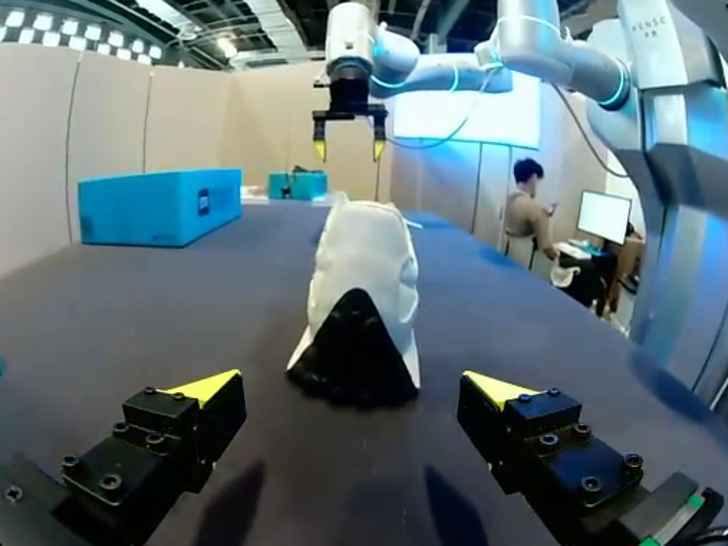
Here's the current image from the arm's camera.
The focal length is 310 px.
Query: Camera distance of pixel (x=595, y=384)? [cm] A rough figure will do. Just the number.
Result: 19
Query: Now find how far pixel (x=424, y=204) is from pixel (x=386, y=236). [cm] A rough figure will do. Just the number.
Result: 228
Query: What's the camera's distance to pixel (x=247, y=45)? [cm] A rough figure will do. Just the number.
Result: 427
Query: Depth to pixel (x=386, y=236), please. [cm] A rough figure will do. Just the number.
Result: 16
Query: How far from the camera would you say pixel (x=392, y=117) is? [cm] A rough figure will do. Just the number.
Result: 204
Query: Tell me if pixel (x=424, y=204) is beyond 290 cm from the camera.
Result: No
